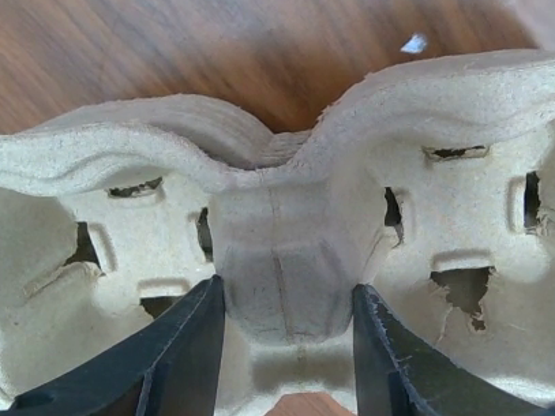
Of the cardboard cup carrier located at <554, 217> and pixel <458, 100>, the shallower in depth is pixel <458, 100>.
Along the camera's viewing axis, pixel <364, 172> is 15 cm out.
Of pixel <132, 291> and pixel <371, 349>, nearest the camera position is pixel <371, 349>.
Relative to the camera, pixel <533, 44> sits at a depth of 19 cm.
The camera's distance to pixel <257, 32> comes out to 21 cm.
In camera coordinates, pixel <98, 318> has a depth of 19 cm.
